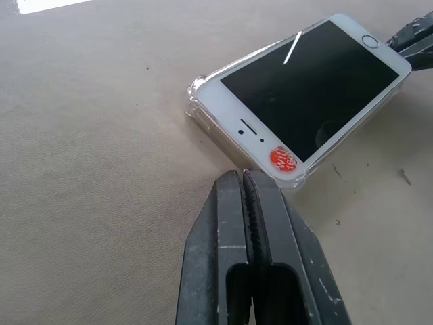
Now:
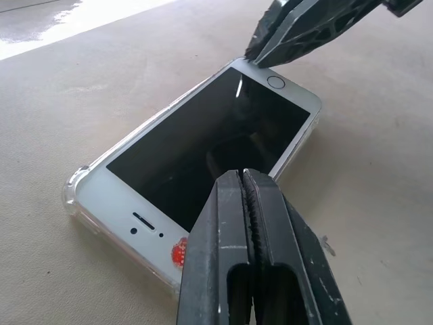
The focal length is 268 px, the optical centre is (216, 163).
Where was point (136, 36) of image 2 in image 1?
out of view
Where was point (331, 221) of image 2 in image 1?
[382, 169]
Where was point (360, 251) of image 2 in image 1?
[405, 195]
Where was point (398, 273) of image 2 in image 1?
out of view
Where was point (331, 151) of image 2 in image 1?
[386, 118]
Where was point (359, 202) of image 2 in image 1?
[407, 160]
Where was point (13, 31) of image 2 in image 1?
out of view
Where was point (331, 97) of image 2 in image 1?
hidden
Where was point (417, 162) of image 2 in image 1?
out of view
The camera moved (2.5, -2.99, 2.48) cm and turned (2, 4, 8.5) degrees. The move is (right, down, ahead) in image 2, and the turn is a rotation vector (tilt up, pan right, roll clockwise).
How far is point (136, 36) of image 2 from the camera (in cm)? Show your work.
In image 1: out of view, so can't triangulate
Depth by eye ≈ 16.0 cm
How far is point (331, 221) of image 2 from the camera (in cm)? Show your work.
In image 1: (382, 169)
Lens distortion: small
Corrected for the turn = (382, 169) rotated by (-2, -4, -8.5) degrees = (357, 156)
Disparity in y = 156 - 221 = -65 px
Pixels from centre = 156 - 163 = -7 px
Depth = (focal length * move down - pixels from centre * move ahead) / disparity = (268 * (-2.99) - (-7) * 2.48) / (-65) = (-801.32 - (-17.36)) / (-65) = -783.96 / (-65) = 12.1 cm
